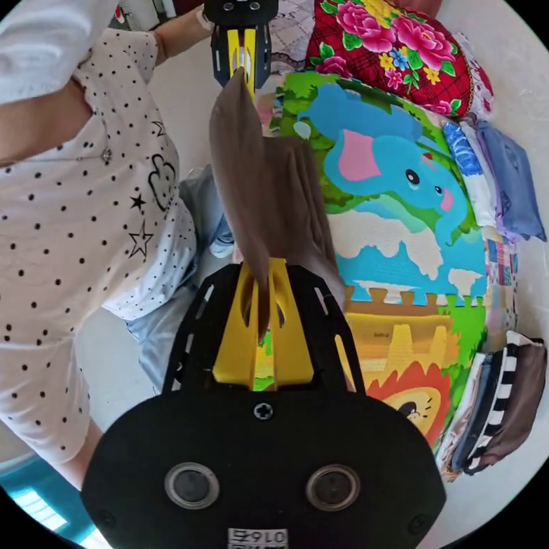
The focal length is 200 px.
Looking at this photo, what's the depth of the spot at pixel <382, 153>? 39.8 centimeters.
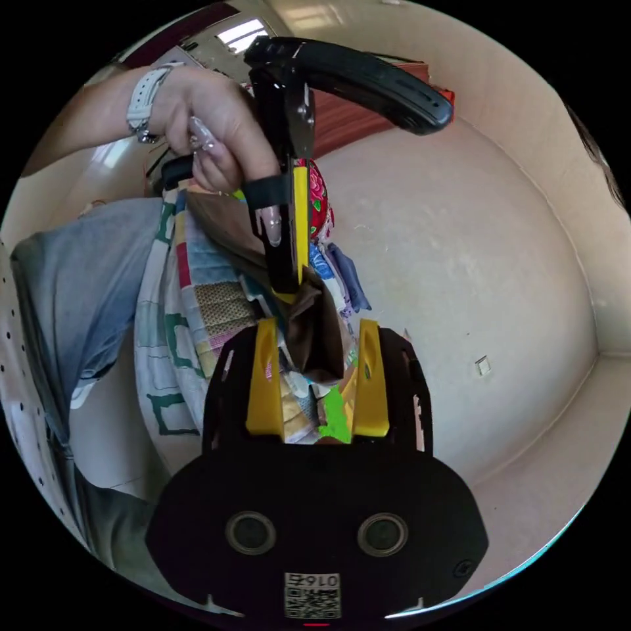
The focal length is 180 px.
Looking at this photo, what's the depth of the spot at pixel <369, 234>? 111.9 centimeters.
